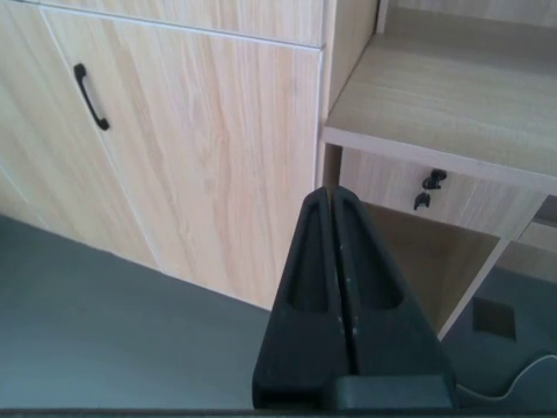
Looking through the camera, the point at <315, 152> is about 22.8in away.
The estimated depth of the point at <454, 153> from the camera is 19.8in.
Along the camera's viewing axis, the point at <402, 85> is 23.9in out.
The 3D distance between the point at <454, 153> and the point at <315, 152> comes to 7.7in.
